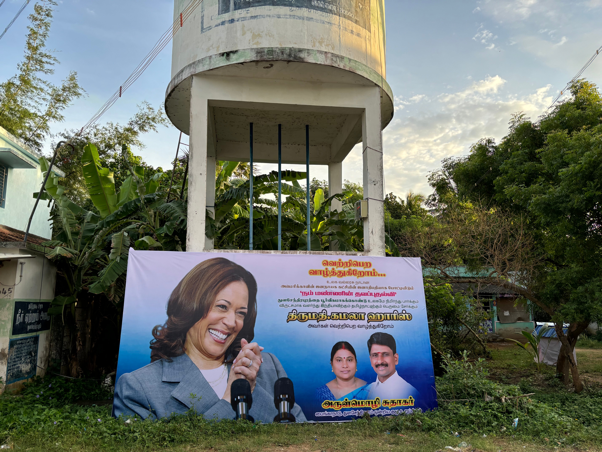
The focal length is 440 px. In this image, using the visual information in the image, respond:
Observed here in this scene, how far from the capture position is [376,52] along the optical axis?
28.9ft

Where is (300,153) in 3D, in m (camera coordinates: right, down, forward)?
(-0.01, -1.87, 11.50)

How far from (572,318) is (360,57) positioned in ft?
21.4

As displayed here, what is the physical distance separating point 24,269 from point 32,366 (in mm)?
1827

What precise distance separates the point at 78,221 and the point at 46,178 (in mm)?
1737

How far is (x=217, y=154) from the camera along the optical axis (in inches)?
446

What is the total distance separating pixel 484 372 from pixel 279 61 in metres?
6.30

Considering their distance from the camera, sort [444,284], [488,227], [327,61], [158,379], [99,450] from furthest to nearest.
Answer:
[444,284] → [488,227] → [327,61] → [158,379] → [99,450]

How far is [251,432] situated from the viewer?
20.1 ft

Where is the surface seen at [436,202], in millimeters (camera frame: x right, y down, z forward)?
(6694, -1155, 22000)

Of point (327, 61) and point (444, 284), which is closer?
point (327, 61)

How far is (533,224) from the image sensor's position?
427 inches

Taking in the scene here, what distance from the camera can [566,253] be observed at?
30.9 ft

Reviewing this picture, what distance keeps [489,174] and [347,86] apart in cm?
645

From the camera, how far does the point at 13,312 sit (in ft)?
25.3

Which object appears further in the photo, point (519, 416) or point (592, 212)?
point (592, 212)

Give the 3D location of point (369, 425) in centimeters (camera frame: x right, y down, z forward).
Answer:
(100, 291, 650)

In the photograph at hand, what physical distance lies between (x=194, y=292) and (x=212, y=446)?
7.62 ft

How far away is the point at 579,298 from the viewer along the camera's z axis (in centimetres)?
869

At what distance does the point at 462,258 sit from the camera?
11336mm

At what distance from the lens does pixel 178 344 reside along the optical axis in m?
6.70

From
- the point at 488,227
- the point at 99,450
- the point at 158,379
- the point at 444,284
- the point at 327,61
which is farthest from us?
the point at 444,284

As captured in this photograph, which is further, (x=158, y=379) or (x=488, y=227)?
(x=488, y=227)
